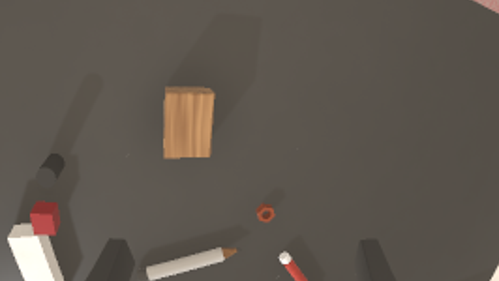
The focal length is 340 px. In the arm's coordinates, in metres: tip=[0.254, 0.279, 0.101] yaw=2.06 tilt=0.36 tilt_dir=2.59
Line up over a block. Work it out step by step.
Block: at (188, 122)
Where the gripper would land: (189, 117)
Error right in the image ≈ -0.001 m
Error up in the image ≈ -0.004 m
Image right, in the arm's axes = (cos(yaw), sin(yaw)) = (cos(2.06), sin(2.06)) = (-0.470, 0.883)
Image up, in the arm's axes = (-sin(yaw), cos(yaw)) = (-0.883, -0.470)
Move = error right × image right + error up × image up = -0.001 × (-0.470, 0.883) + (-0.004) × (-0.883, -0.470) = (0.004, 0.001) m
Goal = tip + move = (0.254, 0.279) + (0.004, 0.001) = (0.258, 0.280) m
Length of the move = √(0.004² + 0.001²) = 0.004 m
Lined up to begin with (within 0.02 m)? 0.004 < 0.02, so yes
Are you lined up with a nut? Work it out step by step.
Nut: at (267, 216)
Where the gripper would land: (189, 117)
Error right in the image ≈ 0.069 m
Error up in the image ≈ -0.119 m
Image right, in the arm's axes = (cos(yaw), sin(yaw)) = (cos(2.06), sin(2.06)) = (-0.470, 0.883)
Image up, in the arm's axes = (-sin(yaw), cos(yaw)) = (-0.883, -0.470)
Move = error right × image right + error up × image up = 0.069 × (-0.470, 0.883) + (-0.119) × (-0.883, -0.470) = (0.073, 0.117) m
Goal = tip + move = (0.254, 0.279) + (0.073, 0.117) = (0.327, 0.396) m
Length of the move = √(0.073² + 0.117²) = 0.138 m
Lined up (within 0.02 m)? 0.138 ≥ 0.02, so no
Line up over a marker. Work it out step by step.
Marker: at (184, 263)
Where the gripper would land: (189, 117)
Error right in the image ≈ -0.021 m
Error up in the image ≈ -0.153 m
Image right, in the arm's axes = (cos(yaw), sin(yaw)) = (cos(2.06), sin(2.06)) = (-0.470, 0.883)
Image up, in the arm's axes = (-sin(yaw), cos(yaw)) = (-0.883, -0.470)
Move = error right × image right + error up × image up = -0.021 × (-0.470, 0.883) + (-0.153) × (-0.883, -0.470) = (0.145, 0.053) m
Goal = tip + move = (0.254, 0.279) + (0.145, 0.053) = (0.399, 0.332) m
Length of the move = √(0.145² + 0.053²) = 0.154 m
Lined up to begin with (within 0.02 m)? 0.154 ≥ 0.02, so no
